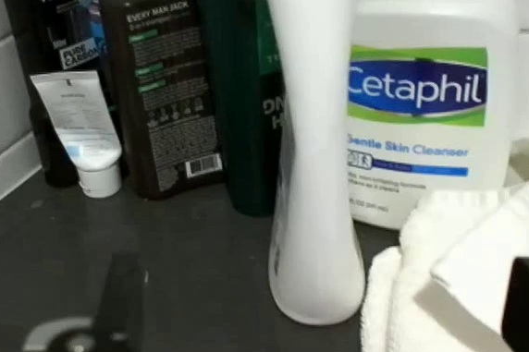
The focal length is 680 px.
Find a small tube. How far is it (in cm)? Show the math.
Location: (86, 133)
Opposite edges: (62, 72), (116, 192)
Apparent size = sqrt((116 - 62)^2 + (192 - 72)^2) = 132 px
Physical size ≈ 9.0 cm
Depth = focal length * physical size / apparent size = 680 * 9.0 / 132 = 46.4 cm
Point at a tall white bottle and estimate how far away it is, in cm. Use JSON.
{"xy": [316, 105], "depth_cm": 27.6}
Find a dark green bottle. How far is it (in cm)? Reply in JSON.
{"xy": [248, 60], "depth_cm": 36.6}
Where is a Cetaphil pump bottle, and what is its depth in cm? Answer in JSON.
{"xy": [423, 97], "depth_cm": 35.1}
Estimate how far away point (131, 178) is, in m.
0.464
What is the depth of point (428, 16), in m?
0.327
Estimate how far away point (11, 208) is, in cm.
47.6
